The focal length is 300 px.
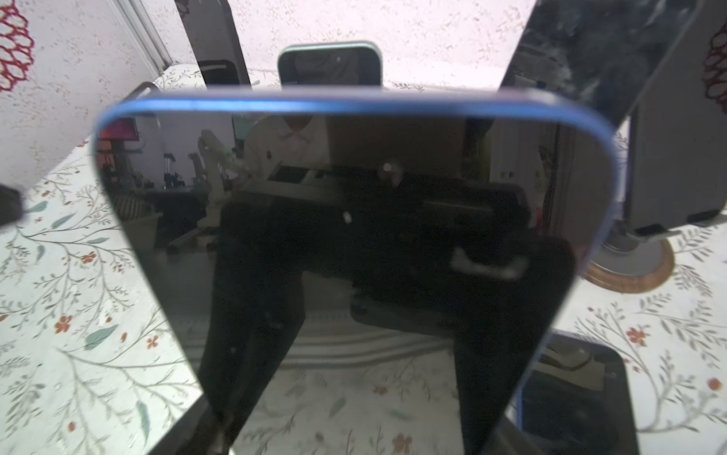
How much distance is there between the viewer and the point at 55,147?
19.01 inches

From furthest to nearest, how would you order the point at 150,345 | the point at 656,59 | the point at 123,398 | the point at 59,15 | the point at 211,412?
the point at 59,15, the point at 150,345, the point at 123,398, the point at 656,59, the point at 211,412

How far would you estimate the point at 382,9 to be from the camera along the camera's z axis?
0.443m

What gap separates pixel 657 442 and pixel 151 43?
884 millimetres

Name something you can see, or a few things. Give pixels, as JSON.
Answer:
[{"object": "blue phone", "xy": [355, 179]}]

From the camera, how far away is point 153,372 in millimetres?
255

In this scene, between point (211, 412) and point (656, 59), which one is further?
point (656, 59)

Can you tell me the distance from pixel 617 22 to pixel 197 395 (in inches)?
14.51

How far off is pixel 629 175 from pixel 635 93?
0.070 meters

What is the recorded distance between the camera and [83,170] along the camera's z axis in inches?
16.49

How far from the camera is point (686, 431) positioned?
0.699 feet

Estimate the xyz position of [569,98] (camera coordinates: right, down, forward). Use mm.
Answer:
(124, -73, 188)

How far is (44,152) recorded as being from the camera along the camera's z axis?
470mm

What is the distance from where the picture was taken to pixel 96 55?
1.698ft

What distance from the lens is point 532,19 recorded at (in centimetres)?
18.4

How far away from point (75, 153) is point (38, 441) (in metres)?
0.397

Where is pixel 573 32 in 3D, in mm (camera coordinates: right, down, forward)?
(117, -102, 174)
